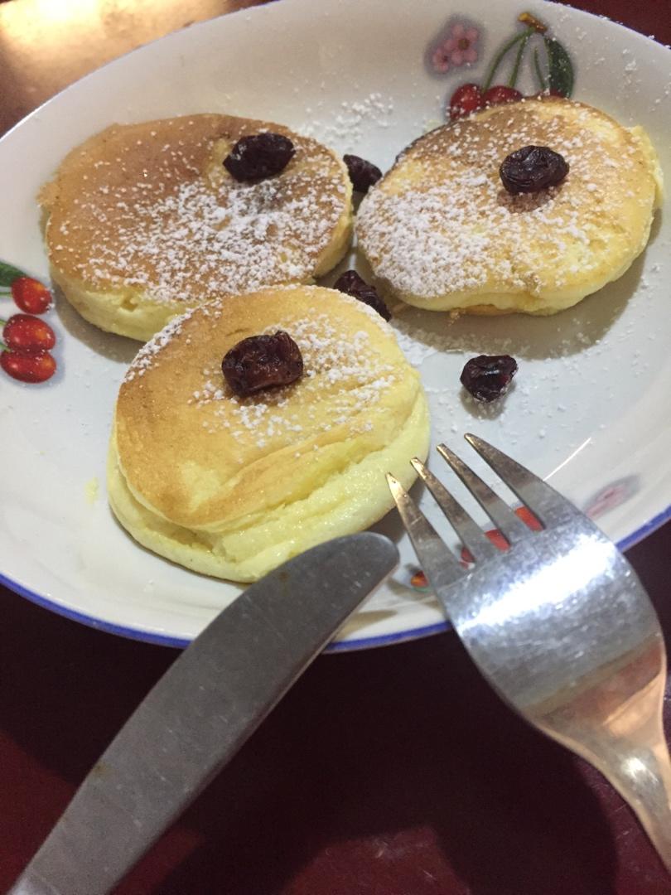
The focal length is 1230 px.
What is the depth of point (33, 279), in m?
0.336
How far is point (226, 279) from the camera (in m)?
0.315
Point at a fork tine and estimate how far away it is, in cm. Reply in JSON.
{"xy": [426, 540], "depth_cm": 25.0}
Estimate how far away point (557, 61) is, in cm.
34.0
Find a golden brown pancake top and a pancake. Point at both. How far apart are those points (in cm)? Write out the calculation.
Golden brown pancake top: at (188, 211), depth ≈ 32.9 cm
Pancake: at (263, 438), depth ≈ 27.6 cm
Gap in the image plane ≈ 6.5 cm
Depth gap = 32.9 − 27.6 = 5.3 cm
Distance = √(gap in the image plane² + depth gap²) = √(6.5² + 5.3²) = 8.4 cm
